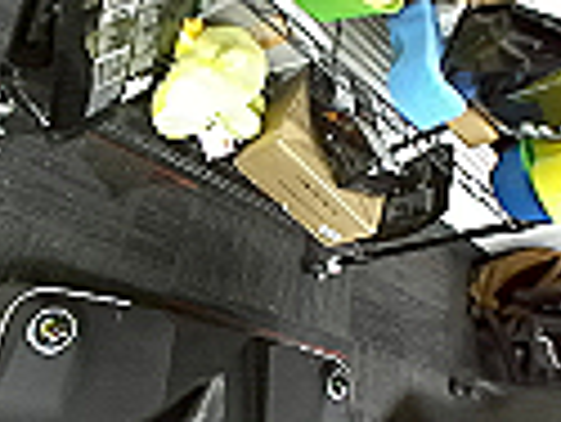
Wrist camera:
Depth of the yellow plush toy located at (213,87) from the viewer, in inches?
Approx. 27.7 in

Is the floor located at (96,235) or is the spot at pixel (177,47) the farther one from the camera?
The floor located at (96,235)

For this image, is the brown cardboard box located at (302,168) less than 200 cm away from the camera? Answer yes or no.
Yes

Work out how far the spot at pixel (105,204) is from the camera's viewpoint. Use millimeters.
Approx. 860 mm

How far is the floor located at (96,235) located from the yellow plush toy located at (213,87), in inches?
Approx. 15.6 in

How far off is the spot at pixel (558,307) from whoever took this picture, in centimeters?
Approx. 145.1 cm

